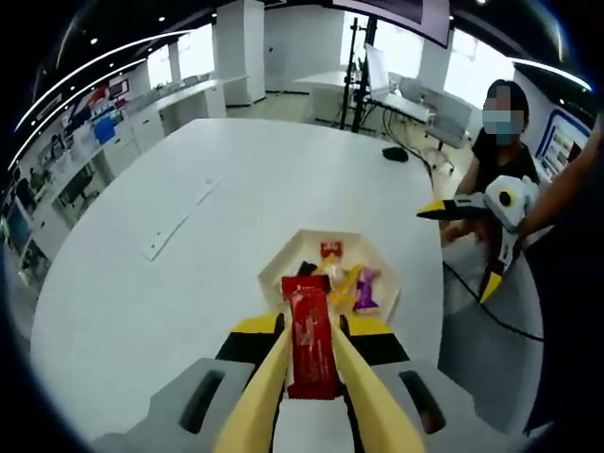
What is the distance between the camera and point [168, 281]? A rough figure will do.

12 in

How far is it from point [159, 322] over to point [244, 206]? A rough figure will do.

12 in

How far away does point [159, 322] sit from the point where this was shot? A rough figure will do.

10 in

From where this photo was taken, how far away is point [147, 303]? A rough figure will do.

10 in

how far apart point [445, 125] and point [379, 280]
A rough figure will do.

108 in

How far away does point [320, 368] sit from the point where this was shot? A rough figure will do.

3 in

